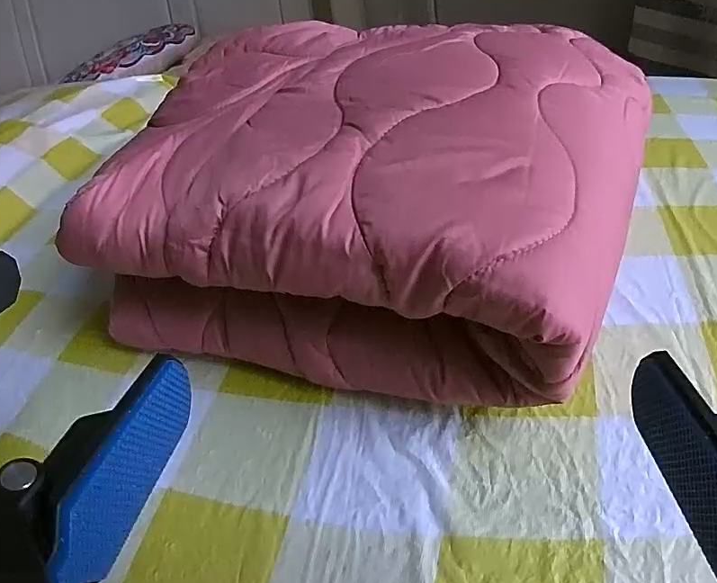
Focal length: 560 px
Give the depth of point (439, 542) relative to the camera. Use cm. 19.2 cm
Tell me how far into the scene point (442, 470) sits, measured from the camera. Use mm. 218 mm
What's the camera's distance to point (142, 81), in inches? 27.2 in
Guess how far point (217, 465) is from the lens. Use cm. 23.6 cm
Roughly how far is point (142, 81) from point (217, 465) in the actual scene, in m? 0.628 m
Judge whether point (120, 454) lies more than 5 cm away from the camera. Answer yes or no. Yes
